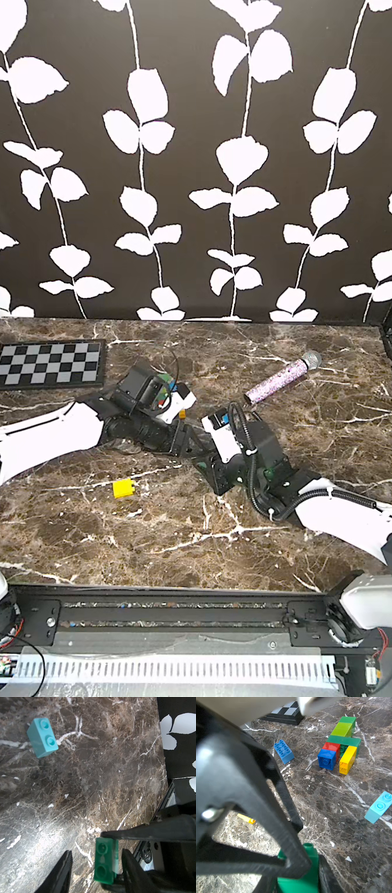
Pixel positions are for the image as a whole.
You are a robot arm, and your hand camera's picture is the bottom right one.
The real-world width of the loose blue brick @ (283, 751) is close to 3.3 centimeters.
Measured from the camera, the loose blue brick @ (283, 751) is 28.6 centimeters away.
